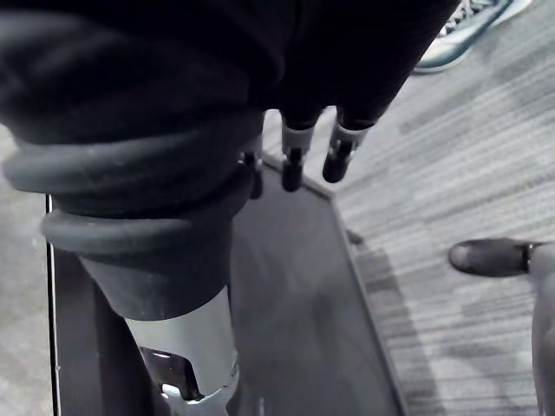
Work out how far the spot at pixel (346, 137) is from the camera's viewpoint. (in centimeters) 12.9 cm
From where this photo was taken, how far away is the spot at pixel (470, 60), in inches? 22.3 in
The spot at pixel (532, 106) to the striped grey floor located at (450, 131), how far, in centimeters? 13.7 cm
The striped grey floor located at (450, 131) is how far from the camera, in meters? 0.575 m
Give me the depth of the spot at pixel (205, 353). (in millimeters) 85 mm
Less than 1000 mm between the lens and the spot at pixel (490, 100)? yes
